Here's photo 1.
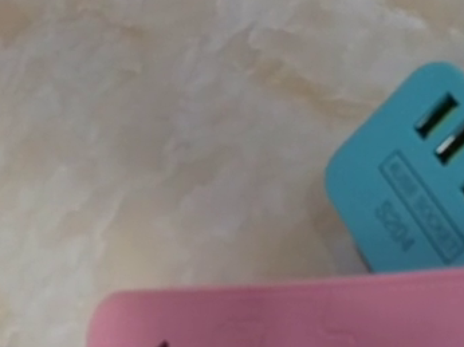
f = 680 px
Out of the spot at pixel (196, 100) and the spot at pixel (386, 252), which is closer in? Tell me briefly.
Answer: The spot at pixel (386, 252) is closer.
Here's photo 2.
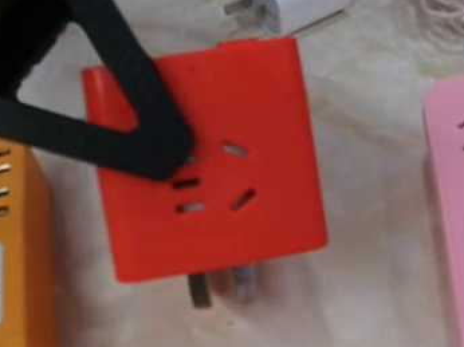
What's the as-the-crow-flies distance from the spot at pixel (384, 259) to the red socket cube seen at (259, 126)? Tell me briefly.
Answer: 8.8cm
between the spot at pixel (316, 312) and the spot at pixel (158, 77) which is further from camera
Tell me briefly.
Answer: The spot at pixel (316, 312), it's more distant.
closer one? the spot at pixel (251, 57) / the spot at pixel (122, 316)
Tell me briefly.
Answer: It looks like the spot at pixel (251, 57) is nearer.
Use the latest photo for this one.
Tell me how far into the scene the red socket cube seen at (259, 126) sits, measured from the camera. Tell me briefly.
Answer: About 17.6cm from the camera.
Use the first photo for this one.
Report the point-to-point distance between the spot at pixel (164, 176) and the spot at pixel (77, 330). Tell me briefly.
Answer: 6.4cm or so.
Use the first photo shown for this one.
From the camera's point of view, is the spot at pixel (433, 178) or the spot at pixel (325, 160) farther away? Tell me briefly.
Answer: The spot at pixel (325, 160), by depth.
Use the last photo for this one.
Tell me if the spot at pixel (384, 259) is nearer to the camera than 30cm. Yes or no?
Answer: Yes.
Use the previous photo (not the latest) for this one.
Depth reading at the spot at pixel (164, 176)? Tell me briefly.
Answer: It's about 25.1cm away.
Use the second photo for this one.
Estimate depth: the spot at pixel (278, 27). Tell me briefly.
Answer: Somewhere near 33.0cm.
